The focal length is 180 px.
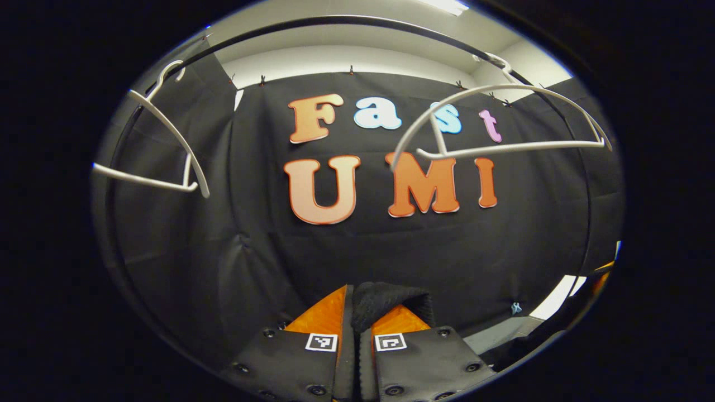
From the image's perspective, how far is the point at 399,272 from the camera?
722 mm

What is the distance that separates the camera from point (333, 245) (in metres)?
0.715

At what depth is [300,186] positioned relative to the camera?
696 millimetres

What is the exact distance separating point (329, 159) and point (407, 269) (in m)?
0.635

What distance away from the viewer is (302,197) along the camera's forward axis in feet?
2.280

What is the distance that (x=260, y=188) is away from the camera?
701 millimetres

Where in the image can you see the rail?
[335,21]

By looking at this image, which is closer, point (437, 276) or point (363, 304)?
point (363, 304)

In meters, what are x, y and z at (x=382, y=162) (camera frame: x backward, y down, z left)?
(-0.722, -0.195, -0.109)

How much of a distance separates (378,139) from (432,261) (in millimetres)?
663

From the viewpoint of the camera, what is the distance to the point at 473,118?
0.704 metres

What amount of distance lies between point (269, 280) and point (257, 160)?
623mm

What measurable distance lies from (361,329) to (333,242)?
2.157 ft

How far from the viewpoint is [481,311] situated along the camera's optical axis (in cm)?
67.5

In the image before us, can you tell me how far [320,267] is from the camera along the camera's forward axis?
0.714 metres

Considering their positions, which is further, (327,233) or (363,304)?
(327,233)

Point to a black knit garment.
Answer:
(388,296)

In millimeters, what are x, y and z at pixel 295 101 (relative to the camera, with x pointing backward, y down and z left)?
(-720, -579, 308)
